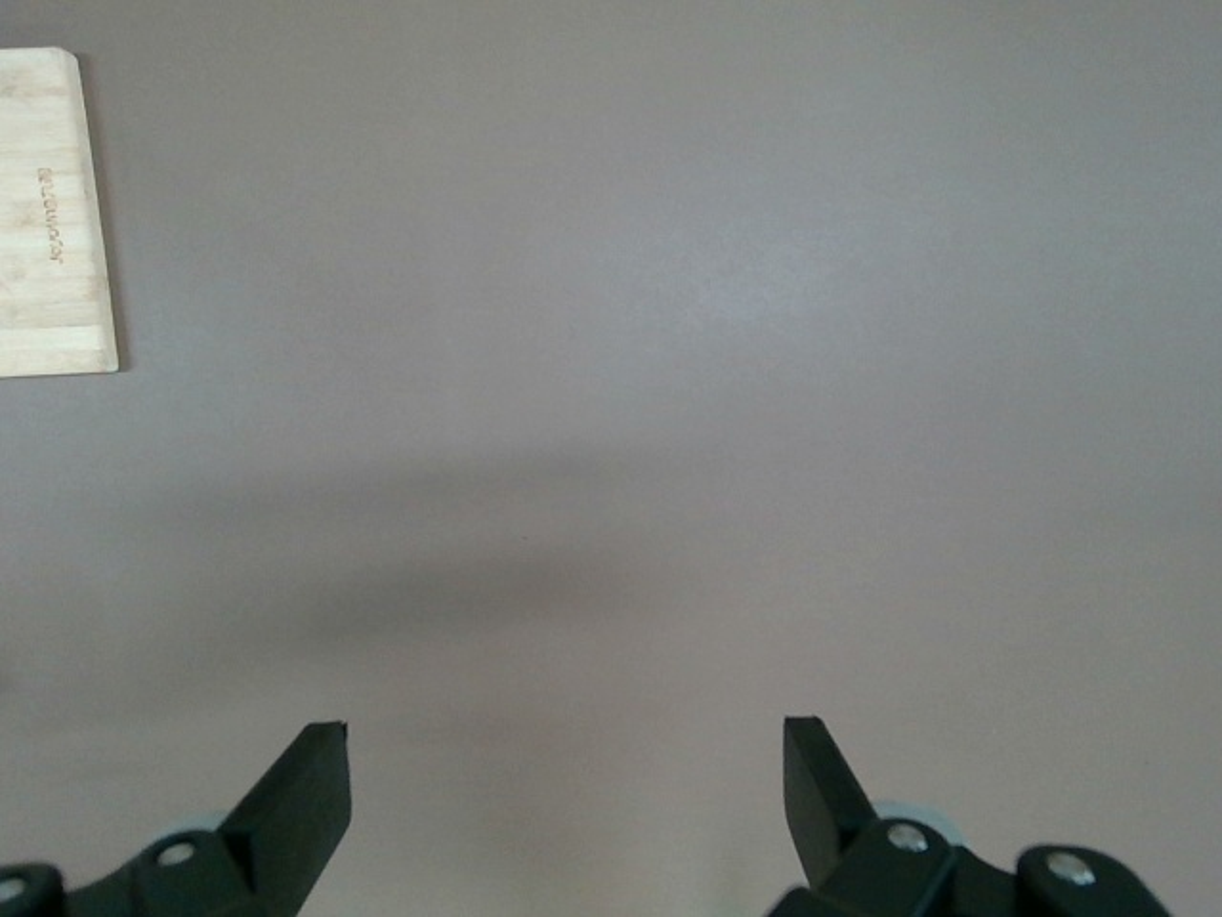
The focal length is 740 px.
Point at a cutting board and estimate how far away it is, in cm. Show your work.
Location: (58, 325)
Opposite edges: (59, 50), (59, 373)
Size in the image = 373 - 50 = 323 px
True size ≈ 24.3 cm
Distance from the camera = focal length · true size / size in the image = 740 · 24.3 / 323 = 55.7 cm
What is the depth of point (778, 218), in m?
0.57
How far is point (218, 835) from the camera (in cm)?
10.9
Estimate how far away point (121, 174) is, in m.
0.58
